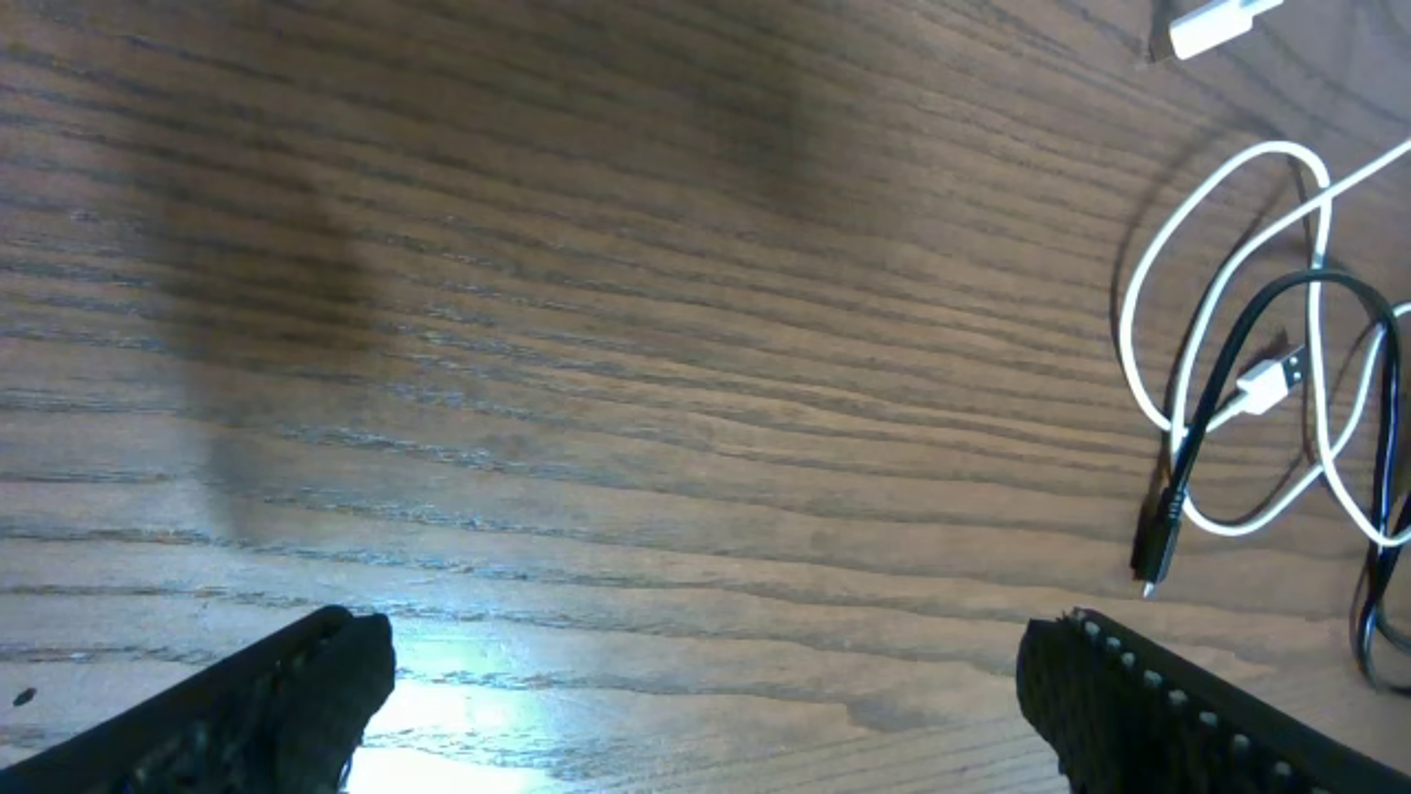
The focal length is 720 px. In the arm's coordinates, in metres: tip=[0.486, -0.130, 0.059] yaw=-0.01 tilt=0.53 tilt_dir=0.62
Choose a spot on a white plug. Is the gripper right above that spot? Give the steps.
White plug: pixel (1198, 40)
Spot straight below the gripper: (576, 513)
Offset right in the image ≈ 0.175 m
Offset up in the image ≈ 0.118 m
Image right, in the arm's axes = (cos(yaw), sin(yaw)) = (cos(-0.01), sin(-0.01)) = (1.000, -0.010)
Image up, in the arm's axes = (-sin(yaw), cos(yaw)) = (0.010, 1.000)
Move = offset right × image right + offset up × image up = 0.175 × (1.000, -0.010) + 0.118 × (0.010, 1.000) = (0.176, 0.116) m
New position = tip + move = (0.486, -0.130) + (0.176, 0.116) = (0.662, -0.014) m
Distance to move = √(0.176² + 0.116²) = 0.211 m
Lined up (within 0.02 m)? 0.211 ≥ 0.02, so no
